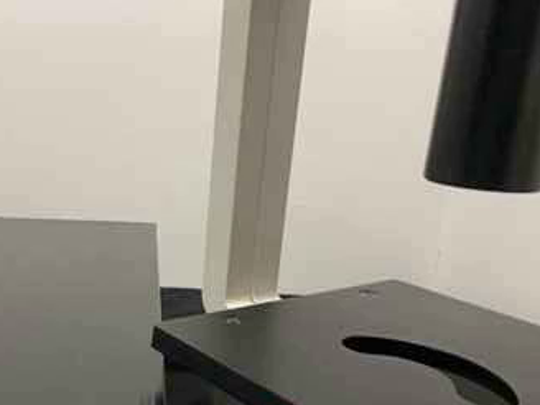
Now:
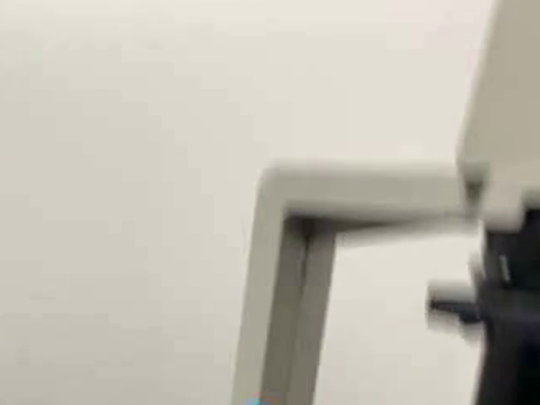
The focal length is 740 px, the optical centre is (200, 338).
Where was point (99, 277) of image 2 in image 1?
[88, 72]
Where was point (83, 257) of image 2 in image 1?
[69, 51]
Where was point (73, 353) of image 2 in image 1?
[67, 155]
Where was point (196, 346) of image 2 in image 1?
[191, 143]
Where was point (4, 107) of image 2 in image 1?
out of view
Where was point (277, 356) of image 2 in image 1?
[259, 75]
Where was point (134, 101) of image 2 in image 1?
out of view
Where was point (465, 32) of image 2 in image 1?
out of view
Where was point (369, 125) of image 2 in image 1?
out of view
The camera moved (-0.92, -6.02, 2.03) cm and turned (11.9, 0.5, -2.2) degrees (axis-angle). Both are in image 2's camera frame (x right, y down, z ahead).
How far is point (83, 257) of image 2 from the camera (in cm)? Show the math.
Match in image 1: (69, 51)
Lens distortion: small
Corrected for the turn = (69, 51) rotated by (-11.9, -0.5, 2.2) degrees = (77, 212)
Disparity in y = 212 - 257 = -45 px
Pixels from centre = 212 - 338 = -126 px
Depth = (focal length · move down - pixels from centre · move ahead) / disparity = (740 · (-6.02) - (-126) · 2.03) / (-45) = (-4454.8 - (-255.78)) / (-45) = -4199.02 / (-45) = 93.3 cm
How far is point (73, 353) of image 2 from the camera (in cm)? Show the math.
Match in image 1: (67, 155)
Lens distortion: small
Corrected for the turn = (67, 155) rotated by (-11.9, -0.5, 2.2) degrees = (68, 307)
Disparity in y = 307 - 353 = -46 px
Pixels from centre = 307 - 338 = -31 px
Depth = (focal length · move down - pixels from centre · move ahead) / disparity = (740 · (-6.02) - (-31) · 2.03) / (-46) = (-4454.8 - (-62.93)) / (-46) = -4391.87 / (-46) = 95.5 cm
